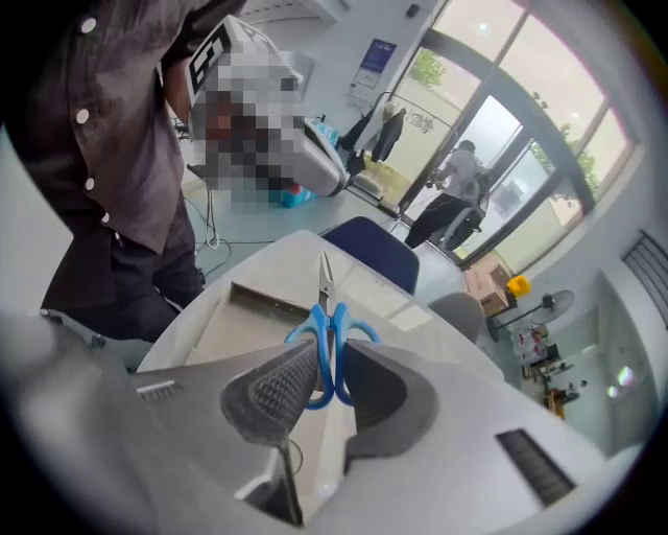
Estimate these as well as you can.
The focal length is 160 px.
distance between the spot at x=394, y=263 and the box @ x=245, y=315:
0.448 metres
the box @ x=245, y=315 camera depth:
0.279 metres
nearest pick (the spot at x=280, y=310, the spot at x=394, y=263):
The spot at x=280, y=310
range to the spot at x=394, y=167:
2.097 metres
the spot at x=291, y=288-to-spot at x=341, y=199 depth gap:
1.824 metres
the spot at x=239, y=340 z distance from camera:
0.248 metres
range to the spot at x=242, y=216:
1.401 metres
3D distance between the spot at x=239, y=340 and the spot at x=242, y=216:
1.504 metres
